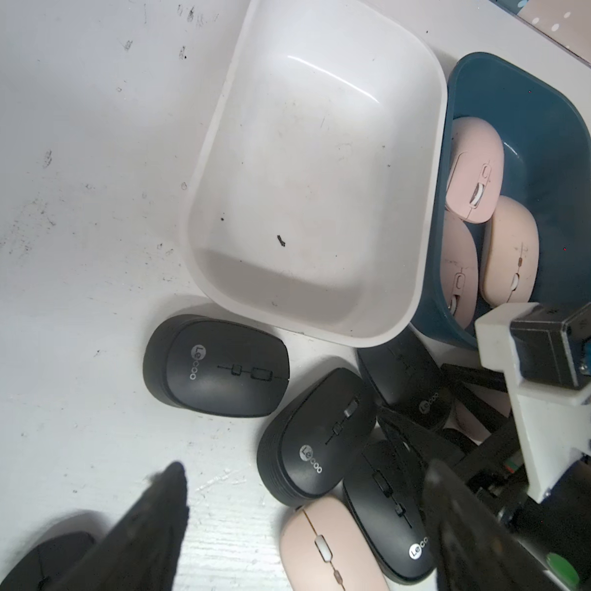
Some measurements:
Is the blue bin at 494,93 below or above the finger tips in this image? above
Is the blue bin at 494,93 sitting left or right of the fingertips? right
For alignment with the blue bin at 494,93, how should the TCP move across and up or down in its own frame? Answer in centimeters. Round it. 18 right and 10 up
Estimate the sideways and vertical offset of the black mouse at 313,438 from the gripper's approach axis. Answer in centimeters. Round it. 1 right and 10 down
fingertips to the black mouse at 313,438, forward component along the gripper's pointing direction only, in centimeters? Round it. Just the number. 10
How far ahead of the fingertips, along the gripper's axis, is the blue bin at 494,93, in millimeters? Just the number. 294
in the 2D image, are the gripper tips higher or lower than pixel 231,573 higher
